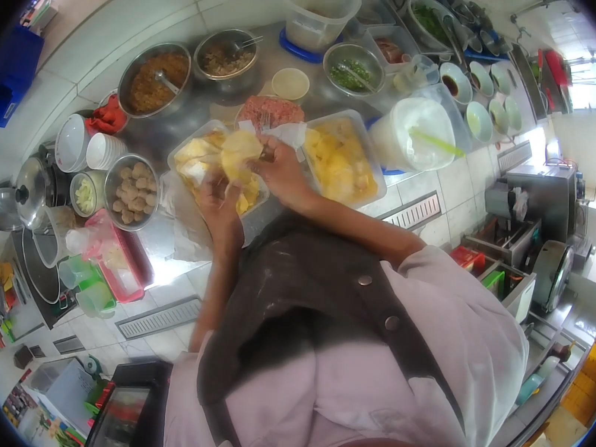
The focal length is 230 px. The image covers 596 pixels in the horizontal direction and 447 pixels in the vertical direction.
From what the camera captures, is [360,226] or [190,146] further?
[190,146]

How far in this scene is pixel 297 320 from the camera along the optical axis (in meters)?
0.222

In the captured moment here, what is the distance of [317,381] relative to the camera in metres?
0.155

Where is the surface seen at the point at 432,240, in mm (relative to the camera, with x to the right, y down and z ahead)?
(1145, 139, 1703)

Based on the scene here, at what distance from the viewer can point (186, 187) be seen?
0.512 metres

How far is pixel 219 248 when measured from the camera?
1.217 feet

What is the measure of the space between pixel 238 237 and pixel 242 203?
7.10 inches

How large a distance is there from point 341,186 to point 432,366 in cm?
48.4

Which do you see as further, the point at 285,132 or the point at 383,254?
the point at 285,132

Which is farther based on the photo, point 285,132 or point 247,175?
point 285,132

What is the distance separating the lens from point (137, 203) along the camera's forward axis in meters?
0.477

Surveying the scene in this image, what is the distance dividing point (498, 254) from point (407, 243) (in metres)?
1.721

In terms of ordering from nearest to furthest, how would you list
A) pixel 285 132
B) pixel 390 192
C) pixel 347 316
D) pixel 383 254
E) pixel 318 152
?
pixel 347 316, pixel 383 254, pixel 285 132, pixel 318 152, pixel 390 192

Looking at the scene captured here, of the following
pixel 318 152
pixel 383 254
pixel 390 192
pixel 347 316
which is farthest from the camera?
pixel 390 192

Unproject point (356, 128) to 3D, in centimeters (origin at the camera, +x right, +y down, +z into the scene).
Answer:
(15.2, -24.8, 54.7)

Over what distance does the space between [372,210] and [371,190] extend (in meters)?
1.035

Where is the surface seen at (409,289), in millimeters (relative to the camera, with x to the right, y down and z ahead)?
(113, 67, 206)

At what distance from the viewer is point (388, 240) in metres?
0.364

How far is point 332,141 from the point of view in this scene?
0.552 metres

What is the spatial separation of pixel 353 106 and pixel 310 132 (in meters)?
0.175

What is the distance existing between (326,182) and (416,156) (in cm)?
22.7

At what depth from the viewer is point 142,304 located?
1.627m

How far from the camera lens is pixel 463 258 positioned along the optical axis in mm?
1439
